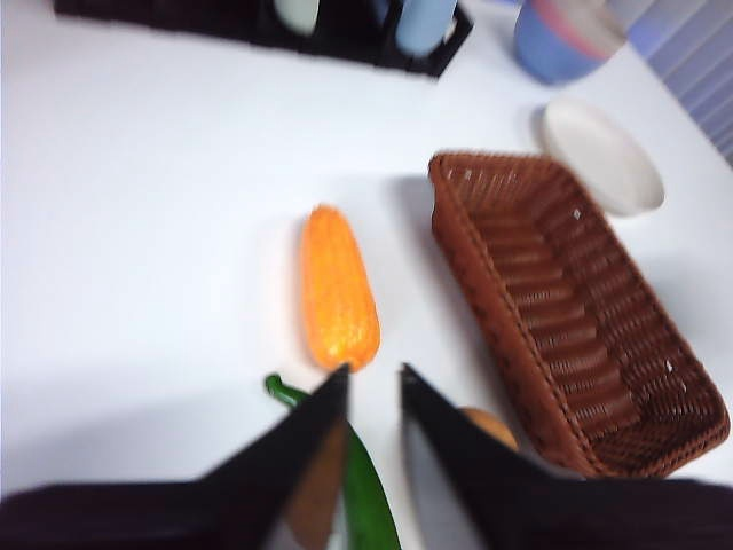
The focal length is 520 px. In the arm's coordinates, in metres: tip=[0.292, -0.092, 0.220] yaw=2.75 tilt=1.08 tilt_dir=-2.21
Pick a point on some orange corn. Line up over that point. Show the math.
Orange corn: at (335, 288)
Spot straight below the gripper: (213, 542)
Gap right in the picture ≈ 0.041 m
Gap up in the picture ≈ 0.145 m
Picture right, in the arm's axes = (cos(yaw), sin(yaw)) = (cos(2.75), sin(2.75)) = (-0.924, 0.382)
Picture up, in the arm's axes = (-sin(yaw), cos(yaw)) = (-0.382, -0.924)
Move = gap right × picture right + gap up × picture up = 0.041 × (-0.924, 0.382) + 0.145 × (-0.382, -0.924) = (-0.093, -0.118) m
New position = tip + move = (0.292, -0.092) + (-0.093, -0.118) = (0.199, -0.210) m
Length of the move = √((-0.093)² + (-0.118)²) = 0.150 m
Lined up to begin with (within 0.02 m)? 0.150 ≥ 0.02, so no
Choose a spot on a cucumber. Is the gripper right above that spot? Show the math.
Cucumber: at (367, 494)
Spot straight below the gripper: (213, 542)
Gap right in the picture ≈ 0.074 m
Gap up in the picture ≈ 0.024 m
Picture right, in the arm's axes = (cos(yaw), sin(yaw)) = (cos(2.75), sin(2.75)) = (-0.924, 0.382)
Picture up, in the arm's axes = (-sin(yaw), cos(yaw)) = (-0.382, -0.924)
Move = gap right × picture right + gap up × picture up = 0.074 × (-0.924, 0.382) + 0.024 × (-0.382, -0.924) = (-0.078, 0.006) m
New position = tip + move = (0.292, -0.092) + (-0.078, 0.006) = (0.214, -0.086) m
Length of the move = √((-0.078)² + 0.006²) = 0.078 m
Lined up (within 0.02 m)? 0.078 ≥ 0.02, so no
